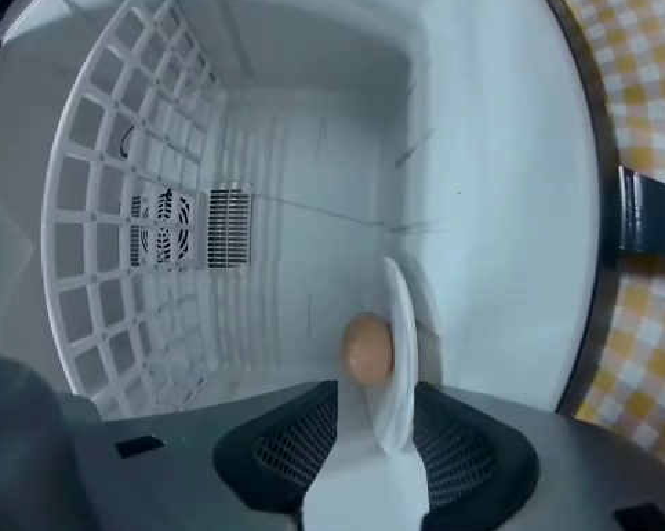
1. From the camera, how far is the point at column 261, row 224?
Somewhere near 0.228 m.
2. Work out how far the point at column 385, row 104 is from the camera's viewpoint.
The point at column 385, row 104 sits about 0.205 m away.
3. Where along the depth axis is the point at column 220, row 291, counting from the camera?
Maybe 0.235 m.
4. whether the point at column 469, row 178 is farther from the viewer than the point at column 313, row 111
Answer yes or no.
No
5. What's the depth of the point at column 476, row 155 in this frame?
I'd estimate 0.077 m.
